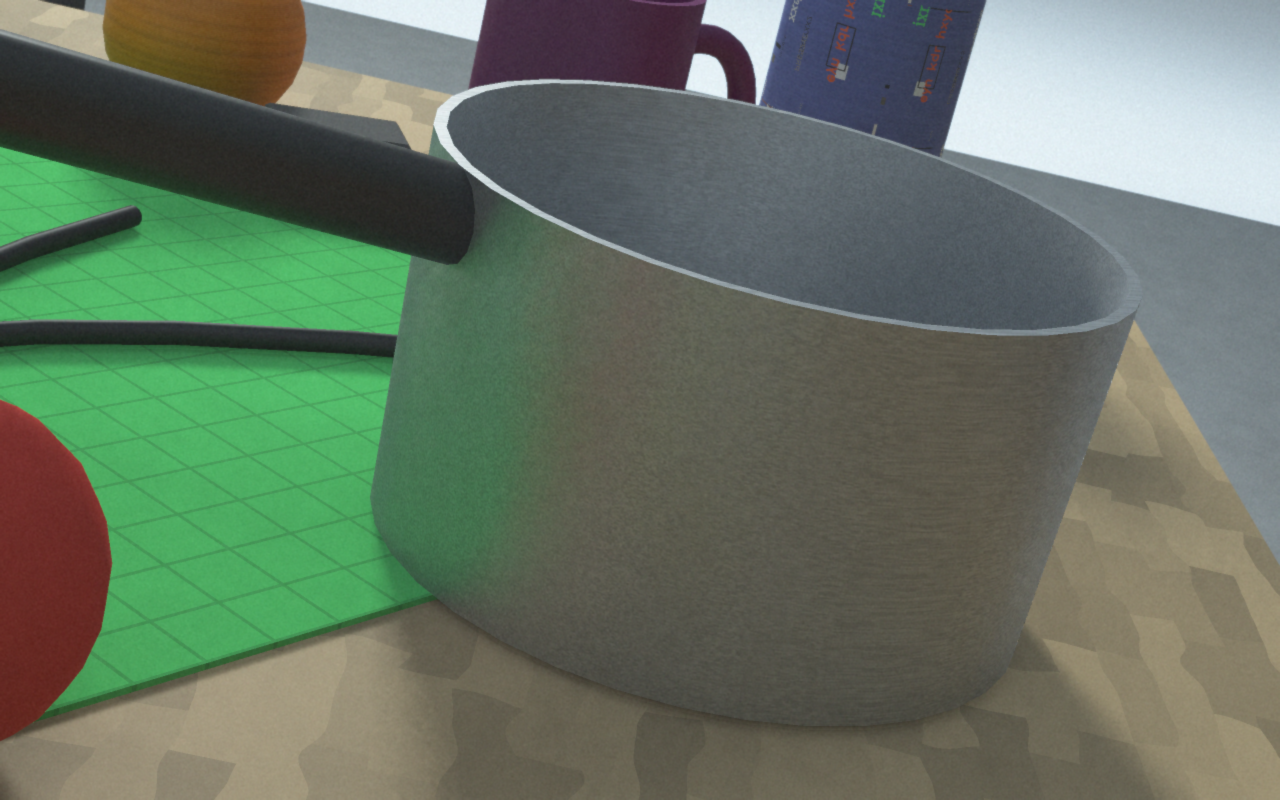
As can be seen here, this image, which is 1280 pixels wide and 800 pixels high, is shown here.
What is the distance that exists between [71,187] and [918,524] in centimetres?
34.8

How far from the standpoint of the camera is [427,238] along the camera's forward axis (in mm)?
466

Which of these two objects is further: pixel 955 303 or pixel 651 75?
pixel 651 75

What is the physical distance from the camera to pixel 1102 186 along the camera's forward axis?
5.15 metres

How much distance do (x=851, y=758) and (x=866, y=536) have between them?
1.98 inches

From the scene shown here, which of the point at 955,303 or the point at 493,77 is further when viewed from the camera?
the point at 493,77

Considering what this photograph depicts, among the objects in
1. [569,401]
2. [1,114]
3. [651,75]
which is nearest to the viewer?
[1,114]

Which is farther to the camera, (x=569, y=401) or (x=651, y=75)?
(x=651, y=75)

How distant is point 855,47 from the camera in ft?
2.65

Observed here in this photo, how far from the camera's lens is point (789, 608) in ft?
1.52

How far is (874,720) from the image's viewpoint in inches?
19.02

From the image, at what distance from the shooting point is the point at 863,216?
0.59 metres

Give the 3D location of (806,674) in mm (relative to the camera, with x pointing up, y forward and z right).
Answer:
(-59, 470, 36)

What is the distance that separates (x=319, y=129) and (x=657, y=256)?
16.6cm

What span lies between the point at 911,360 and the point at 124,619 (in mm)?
170

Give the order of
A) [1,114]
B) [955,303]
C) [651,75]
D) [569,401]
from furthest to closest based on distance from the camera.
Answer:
[651,75]
[955,303]
[569,401]
[1,114]

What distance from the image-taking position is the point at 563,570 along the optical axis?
468 mm

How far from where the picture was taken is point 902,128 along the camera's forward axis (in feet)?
2.69

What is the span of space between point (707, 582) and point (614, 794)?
0.166ft

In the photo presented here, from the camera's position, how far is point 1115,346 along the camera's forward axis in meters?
0.48

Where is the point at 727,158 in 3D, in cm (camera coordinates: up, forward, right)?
(6.6, 59.5, 2.4)

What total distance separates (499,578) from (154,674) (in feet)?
0.26

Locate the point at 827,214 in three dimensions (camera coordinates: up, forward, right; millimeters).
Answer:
(51, 598, 51)
